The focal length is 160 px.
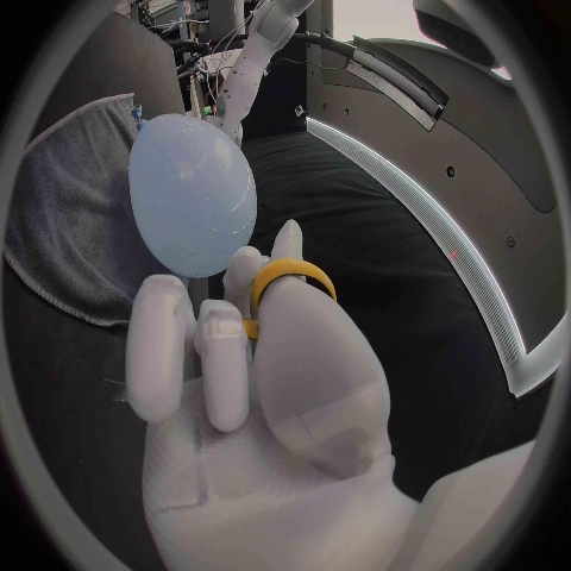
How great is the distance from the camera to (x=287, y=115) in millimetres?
2264

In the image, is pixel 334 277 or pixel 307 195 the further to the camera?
pixel 307 195

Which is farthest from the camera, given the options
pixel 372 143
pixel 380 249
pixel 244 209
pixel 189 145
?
pixel 372 143

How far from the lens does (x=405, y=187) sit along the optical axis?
1.22 meters

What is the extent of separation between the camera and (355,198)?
52.79 inches

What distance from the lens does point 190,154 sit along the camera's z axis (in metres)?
0.13

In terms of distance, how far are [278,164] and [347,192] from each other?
829 millimetres

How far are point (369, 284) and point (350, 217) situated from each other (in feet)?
1.76

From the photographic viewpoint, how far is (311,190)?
53.54 inches

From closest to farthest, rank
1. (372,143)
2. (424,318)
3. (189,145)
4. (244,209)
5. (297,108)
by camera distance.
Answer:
(189,145) → (244,209) → (424,318) → (372,143) → (297,108)

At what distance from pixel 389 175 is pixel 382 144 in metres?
0.29

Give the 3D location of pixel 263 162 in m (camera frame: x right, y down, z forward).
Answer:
(-0.219, -1.179, 1.713)

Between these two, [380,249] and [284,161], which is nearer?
[380,249]

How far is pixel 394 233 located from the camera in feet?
3.62

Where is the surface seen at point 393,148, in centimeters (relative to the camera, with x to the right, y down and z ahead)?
(114.3, -112.5, 118.3)

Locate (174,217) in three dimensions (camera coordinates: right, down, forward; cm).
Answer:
(-11.4, -5.7, 14.2)

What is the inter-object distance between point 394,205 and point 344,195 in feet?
1.84

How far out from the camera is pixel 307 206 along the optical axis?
4.061ft

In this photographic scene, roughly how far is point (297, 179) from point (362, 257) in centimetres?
93.8

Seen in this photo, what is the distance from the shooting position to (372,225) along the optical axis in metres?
1.15

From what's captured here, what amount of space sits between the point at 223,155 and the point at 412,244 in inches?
57.09

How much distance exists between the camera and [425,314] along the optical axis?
0.75 m

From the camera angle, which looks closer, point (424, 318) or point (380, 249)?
point (424, 318)
